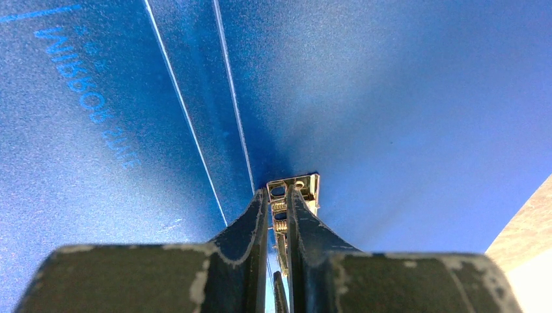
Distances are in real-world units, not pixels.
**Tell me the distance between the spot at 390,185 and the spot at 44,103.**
About 16.4 centimetres.

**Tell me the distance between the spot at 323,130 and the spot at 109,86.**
About 8.4 centimetres.

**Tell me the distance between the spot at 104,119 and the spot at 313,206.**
About 10.6 centimetres.

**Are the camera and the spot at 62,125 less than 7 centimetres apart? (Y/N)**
N.

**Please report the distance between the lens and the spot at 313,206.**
About 15.5 centimetres.

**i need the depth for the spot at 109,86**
About 9.0 centimetres.

